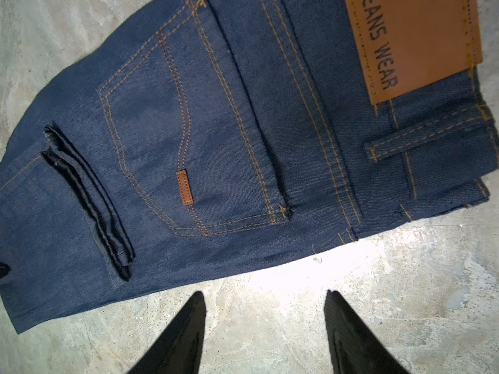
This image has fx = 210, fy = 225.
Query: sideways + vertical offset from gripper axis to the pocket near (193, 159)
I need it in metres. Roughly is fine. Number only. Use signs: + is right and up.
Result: [-0.06, 0.02]
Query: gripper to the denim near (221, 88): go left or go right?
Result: left
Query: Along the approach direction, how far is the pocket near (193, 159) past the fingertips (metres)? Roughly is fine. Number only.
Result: 0.11
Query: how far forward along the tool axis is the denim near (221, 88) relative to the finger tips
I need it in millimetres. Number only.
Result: 113
